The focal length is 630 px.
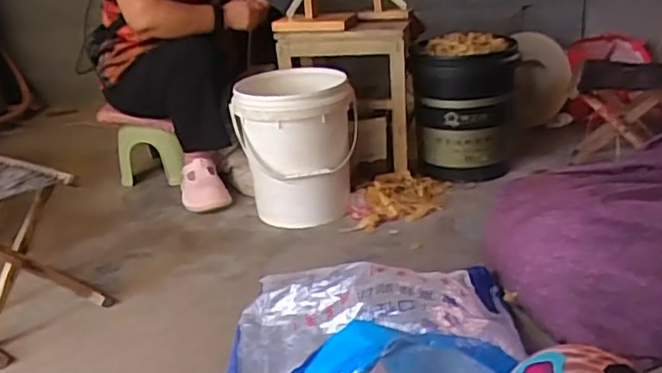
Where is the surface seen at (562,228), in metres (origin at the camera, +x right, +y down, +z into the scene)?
(0.415, 0.075, 1.132)

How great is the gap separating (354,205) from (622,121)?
76.1 cm

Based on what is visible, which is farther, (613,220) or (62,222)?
(62,222)

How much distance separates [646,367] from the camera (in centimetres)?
100.8

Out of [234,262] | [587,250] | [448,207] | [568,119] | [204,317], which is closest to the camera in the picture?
[587,250]

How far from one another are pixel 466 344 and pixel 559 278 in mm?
658

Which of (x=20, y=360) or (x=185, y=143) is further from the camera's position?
(x=185, y=143)

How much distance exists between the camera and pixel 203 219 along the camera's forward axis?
1.692 metres

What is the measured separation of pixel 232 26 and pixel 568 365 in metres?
1.344

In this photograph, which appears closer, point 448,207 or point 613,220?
point 613,220

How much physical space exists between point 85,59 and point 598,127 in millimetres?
1493

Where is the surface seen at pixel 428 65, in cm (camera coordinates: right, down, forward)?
(25.8, -32.2, 167.2)

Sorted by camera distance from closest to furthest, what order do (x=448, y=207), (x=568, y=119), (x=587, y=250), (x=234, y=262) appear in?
(x=587, y=250) → (x=234, y=262) → (x=448, y=207) → (x=568, y=119)

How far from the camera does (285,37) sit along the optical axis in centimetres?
160.9

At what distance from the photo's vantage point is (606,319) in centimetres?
101.5

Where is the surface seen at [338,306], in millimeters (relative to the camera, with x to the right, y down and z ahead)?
(13, 206, 1074)

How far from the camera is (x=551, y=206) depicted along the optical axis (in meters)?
1.171

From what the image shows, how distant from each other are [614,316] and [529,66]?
125.8cm

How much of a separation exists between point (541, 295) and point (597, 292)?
0.096m

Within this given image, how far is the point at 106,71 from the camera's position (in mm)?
1699

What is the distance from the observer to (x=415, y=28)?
73.36 inches

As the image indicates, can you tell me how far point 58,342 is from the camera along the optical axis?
3.945 feet

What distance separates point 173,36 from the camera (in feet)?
5.232
